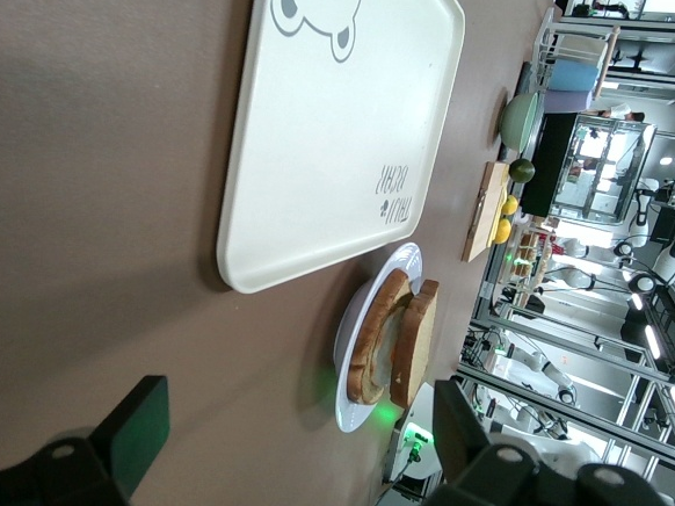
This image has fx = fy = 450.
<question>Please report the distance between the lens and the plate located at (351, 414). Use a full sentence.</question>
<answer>The camera is separated from the plate located at (351, 414) by 48.1 cm.</answer>
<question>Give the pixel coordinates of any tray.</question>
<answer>(338, 123)</answer>
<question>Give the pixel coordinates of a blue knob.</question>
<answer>I can't see the blue knob here.</answer>
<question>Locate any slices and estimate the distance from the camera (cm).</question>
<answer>(414, 345), 43.3 cm</answer>
